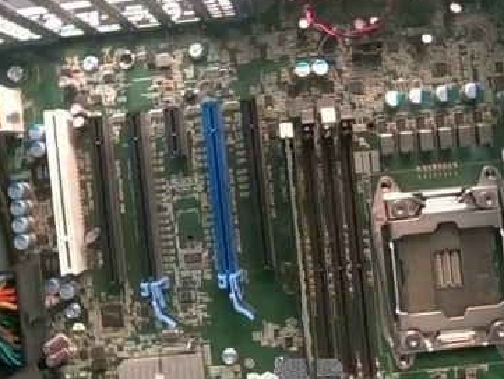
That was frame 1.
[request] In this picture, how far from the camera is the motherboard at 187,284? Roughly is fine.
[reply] 30 cm
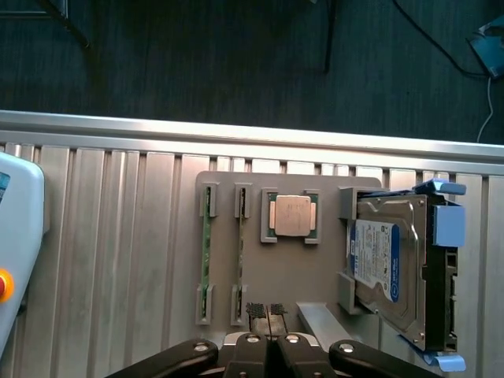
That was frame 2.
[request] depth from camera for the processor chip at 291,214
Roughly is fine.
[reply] 33 cm
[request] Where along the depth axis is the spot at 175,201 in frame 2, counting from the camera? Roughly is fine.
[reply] 35 cm
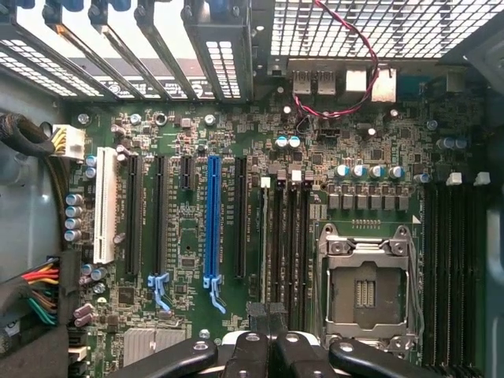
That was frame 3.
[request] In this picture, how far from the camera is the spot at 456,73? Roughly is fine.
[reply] 22 cm
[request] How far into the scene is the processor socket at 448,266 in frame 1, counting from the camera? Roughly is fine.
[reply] 29 cm
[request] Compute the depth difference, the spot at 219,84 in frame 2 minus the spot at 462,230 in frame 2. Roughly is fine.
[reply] 103 cm
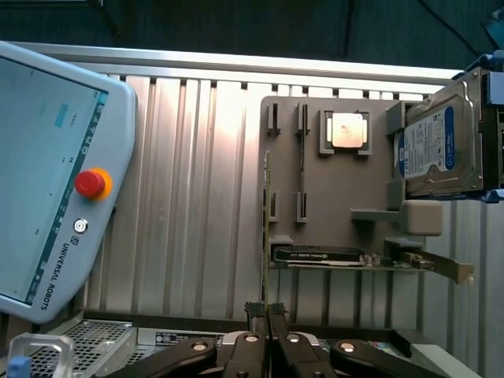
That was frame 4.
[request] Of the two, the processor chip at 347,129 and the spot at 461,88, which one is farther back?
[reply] the processor chip at 347,129
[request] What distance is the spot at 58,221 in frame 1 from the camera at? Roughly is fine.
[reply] 29 cm
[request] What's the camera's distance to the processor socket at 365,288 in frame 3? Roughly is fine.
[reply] 23 cm
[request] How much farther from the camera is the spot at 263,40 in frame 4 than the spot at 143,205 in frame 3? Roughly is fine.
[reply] 105 cm
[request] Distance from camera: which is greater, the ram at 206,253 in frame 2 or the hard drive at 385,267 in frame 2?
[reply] the ram
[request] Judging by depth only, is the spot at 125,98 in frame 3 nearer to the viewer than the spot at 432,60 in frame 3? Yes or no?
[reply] no
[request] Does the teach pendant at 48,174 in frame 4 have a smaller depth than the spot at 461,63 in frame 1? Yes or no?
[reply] no
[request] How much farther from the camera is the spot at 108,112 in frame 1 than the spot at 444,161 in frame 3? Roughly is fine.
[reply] 7 cm
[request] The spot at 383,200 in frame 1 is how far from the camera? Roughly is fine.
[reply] 29 cm
